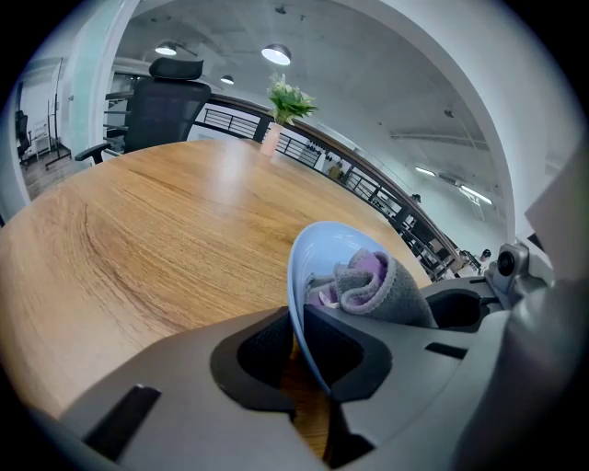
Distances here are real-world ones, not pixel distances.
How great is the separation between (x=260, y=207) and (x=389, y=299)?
19.3 centimetres

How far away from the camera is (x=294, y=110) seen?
0.38 meters

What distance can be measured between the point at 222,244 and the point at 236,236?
0.02 m

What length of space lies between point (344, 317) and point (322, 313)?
0.051ft

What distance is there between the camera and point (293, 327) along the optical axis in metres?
0.10

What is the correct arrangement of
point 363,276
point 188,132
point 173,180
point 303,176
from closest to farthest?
point 363,276 → point 173,180 → point 303,176 → point 188,132

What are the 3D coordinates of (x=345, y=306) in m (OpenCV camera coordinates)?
(0.038, 0.051, 0.092)

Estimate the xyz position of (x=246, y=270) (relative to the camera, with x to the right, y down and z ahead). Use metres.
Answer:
(-0.043, 0.031, 0.119)

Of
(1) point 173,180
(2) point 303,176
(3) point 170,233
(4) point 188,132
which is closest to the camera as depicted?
(3) point 170,233

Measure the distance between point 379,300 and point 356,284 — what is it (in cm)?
1.9

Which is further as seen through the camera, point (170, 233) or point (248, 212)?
point (248, 212)

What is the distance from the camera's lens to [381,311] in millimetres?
73

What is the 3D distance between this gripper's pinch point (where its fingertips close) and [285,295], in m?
0.02

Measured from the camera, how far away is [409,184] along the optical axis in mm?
4644

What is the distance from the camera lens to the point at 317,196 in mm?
390

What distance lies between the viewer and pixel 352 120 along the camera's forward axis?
376.1 cm

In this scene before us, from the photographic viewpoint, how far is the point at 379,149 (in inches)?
166.38

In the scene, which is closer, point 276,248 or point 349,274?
point 349,274

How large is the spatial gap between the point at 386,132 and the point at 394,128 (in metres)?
0.34

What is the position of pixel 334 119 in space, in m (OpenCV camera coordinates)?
(1.431, -4.206, 3.948)

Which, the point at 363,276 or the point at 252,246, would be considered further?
the point at 252,246

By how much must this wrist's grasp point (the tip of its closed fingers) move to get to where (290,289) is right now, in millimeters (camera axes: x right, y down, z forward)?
(-11, -12, -4)

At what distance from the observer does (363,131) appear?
3.95 metres

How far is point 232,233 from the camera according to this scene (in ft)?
0.47

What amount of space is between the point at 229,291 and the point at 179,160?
0.883 ft

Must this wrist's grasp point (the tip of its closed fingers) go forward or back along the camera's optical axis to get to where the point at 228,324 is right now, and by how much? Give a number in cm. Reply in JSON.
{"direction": "back", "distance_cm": 3.9}

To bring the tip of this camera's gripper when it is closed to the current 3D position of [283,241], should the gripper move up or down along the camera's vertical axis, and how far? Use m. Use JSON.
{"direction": "up", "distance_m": 0.048}
